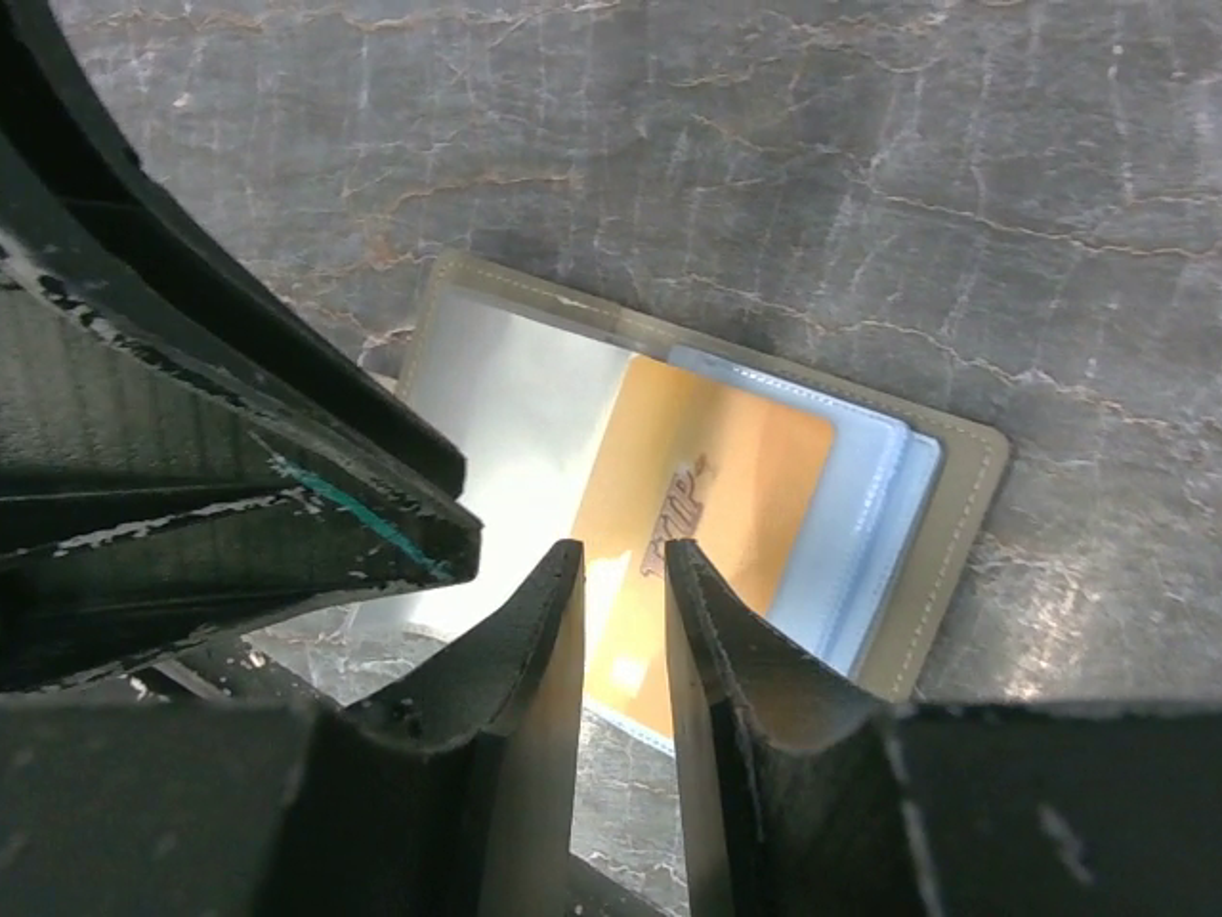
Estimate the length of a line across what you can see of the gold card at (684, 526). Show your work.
True size ≈ 8.6 cm
Edges: (616, 712), (736, 387)
Size in the image = sqrt((736 - 616)^2 + (712 - 387)^2) = 346 px
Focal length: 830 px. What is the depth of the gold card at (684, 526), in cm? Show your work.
Distance from the camera = focal length * true size / size in the image = 830 * 8.6 / 346 = 20.6 cm
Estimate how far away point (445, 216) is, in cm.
24.5
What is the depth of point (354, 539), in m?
0.140
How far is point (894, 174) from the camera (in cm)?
19.8
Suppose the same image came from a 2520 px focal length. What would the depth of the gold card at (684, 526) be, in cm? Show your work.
Distance from the camera = focal length * true size / size in the image = 2520 * 8.6 / 346 = 62.6 cm
